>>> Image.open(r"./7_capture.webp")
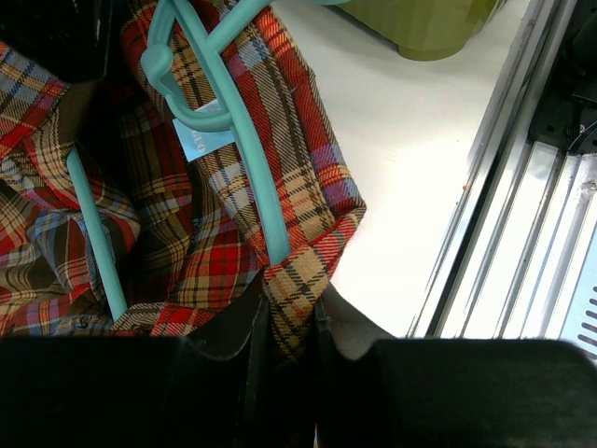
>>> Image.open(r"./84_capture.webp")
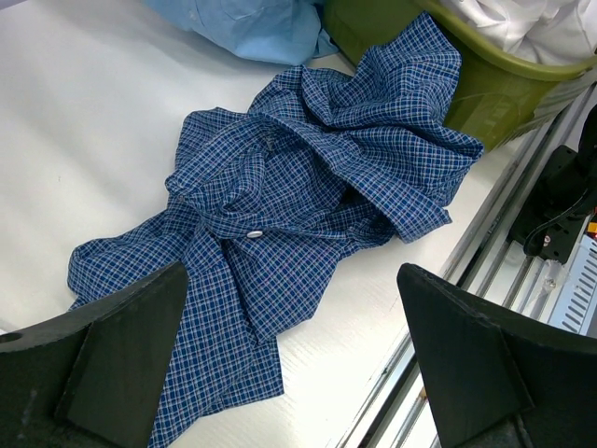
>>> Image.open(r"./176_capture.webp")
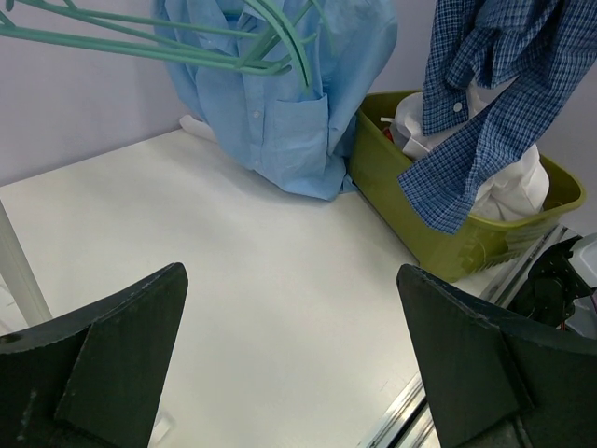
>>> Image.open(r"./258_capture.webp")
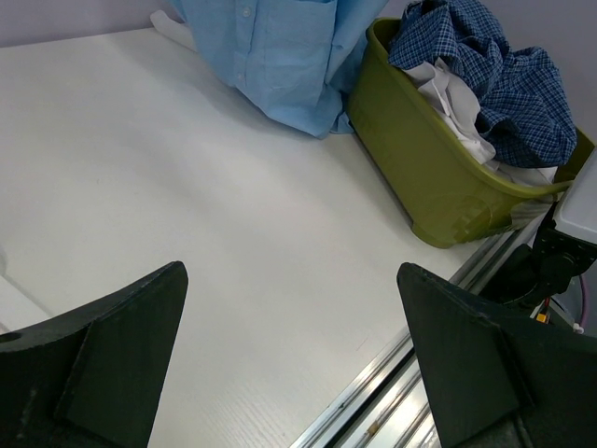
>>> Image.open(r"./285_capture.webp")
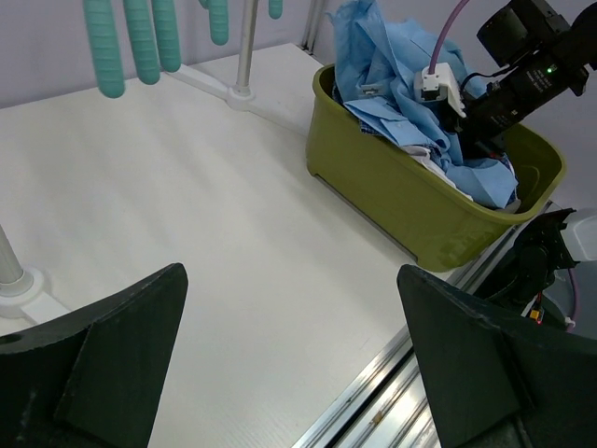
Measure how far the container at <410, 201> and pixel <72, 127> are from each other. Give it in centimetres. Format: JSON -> {"value_cm": 57.3}
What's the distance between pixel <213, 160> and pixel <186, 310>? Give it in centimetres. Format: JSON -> {"value_cm": 28.5}
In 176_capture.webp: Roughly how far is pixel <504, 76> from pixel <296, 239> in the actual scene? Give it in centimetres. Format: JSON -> {"value_cm": 38.6}
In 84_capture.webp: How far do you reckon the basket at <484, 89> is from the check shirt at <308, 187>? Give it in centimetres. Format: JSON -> {"value_cm": 21.0}
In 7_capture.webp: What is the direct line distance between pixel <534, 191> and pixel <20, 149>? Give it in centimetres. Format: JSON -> {"value_cm": 39.9}
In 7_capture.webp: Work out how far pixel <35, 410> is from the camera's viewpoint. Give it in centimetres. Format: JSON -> {"value_cm": 3.0}
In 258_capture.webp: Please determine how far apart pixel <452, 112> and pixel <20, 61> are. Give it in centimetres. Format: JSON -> {"value_cm": 63.8}
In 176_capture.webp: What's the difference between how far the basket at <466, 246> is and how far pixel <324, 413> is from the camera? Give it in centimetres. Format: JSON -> {"value_cm": 7.7}
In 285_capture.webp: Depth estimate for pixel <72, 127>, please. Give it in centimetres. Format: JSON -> {"value_cm": 61.6}
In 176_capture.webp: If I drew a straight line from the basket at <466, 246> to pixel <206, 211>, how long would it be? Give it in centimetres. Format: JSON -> {"value_cm": 43.7}
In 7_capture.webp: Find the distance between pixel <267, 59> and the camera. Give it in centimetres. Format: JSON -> {"value_cm": 12.7}
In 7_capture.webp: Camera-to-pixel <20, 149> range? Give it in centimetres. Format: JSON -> {"value_cm": 19.6}
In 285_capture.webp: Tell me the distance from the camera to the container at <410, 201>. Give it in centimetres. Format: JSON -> {"value_cm": 52.5}
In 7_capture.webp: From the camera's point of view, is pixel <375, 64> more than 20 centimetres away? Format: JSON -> {"value": true}
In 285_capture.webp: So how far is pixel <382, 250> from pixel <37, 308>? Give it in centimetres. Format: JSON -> {"value_cm": 47.0}
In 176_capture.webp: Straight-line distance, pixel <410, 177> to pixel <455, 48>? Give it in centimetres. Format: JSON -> {"value_cm": 17.0}
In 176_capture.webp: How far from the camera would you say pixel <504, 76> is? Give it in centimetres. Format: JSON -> {"value_cm": 39.8}
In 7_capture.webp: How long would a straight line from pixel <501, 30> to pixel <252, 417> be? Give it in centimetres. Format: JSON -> {"value_cm": 45.9}
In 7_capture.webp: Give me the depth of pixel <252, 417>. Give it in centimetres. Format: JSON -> {"value_cm": 7.1}
